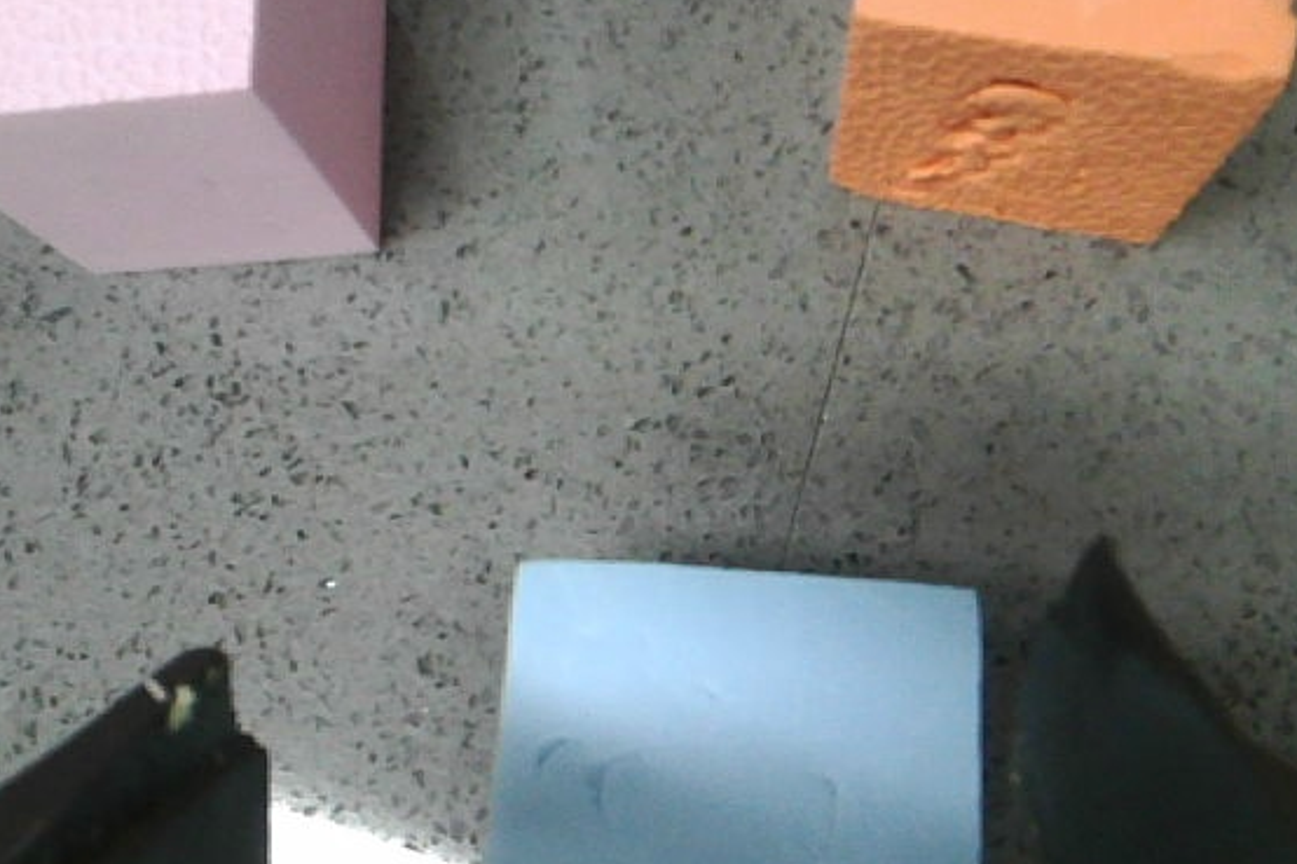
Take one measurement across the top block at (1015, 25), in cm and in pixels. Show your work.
True size ≈ 5.9 cm
Edge pixels: (855, 1), (1287, 67)
Apparent size = √((1287 − 855)² + (67 − 1)²) = 437 px
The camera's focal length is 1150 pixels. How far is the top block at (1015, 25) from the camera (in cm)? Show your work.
Depth = focal length × true size ÷ apparent size = 1150 × 5.9 ÷ 437 = 15.5 cm
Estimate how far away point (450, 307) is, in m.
0.23
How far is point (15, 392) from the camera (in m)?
0.23
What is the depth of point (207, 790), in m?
0.10
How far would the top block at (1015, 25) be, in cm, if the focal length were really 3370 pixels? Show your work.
Depth = focal length × true size ÷ apparent size = 3370 × 5.9 ÷ 437 = 45.5 cm
